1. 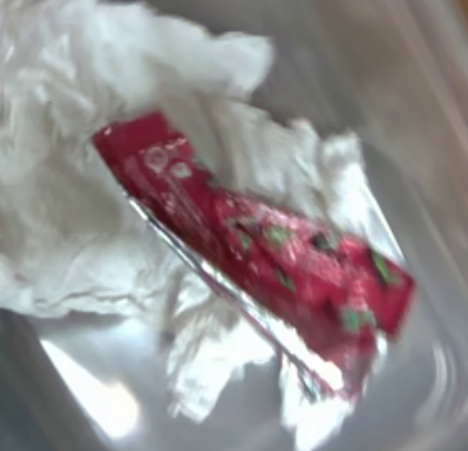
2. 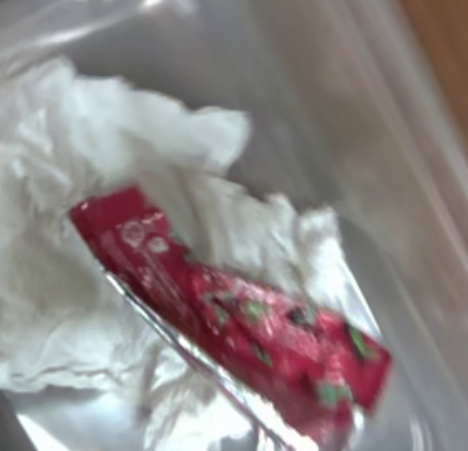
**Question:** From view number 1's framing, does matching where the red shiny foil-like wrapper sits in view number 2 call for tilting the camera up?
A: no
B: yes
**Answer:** B

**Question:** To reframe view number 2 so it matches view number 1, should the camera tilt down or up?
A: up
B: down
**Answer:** B

